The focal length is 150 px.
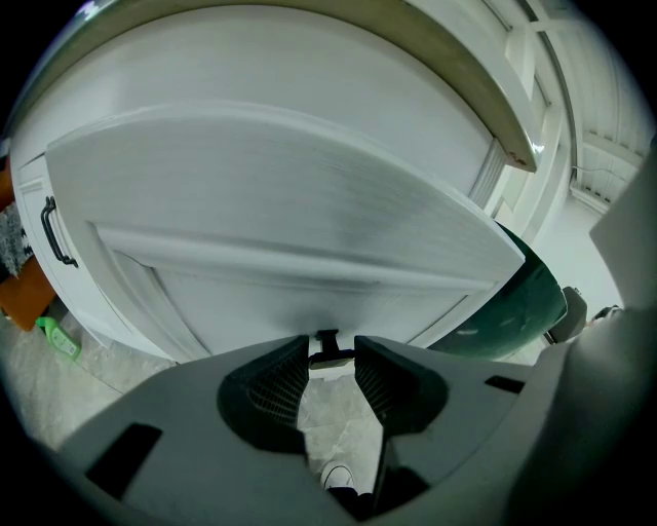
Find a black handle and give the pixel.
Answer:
(49, 231)

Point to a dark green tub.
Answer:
[525, 299]

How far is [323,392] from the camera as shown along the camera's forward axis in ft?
1.487

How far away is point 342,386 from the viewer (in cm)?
48.2
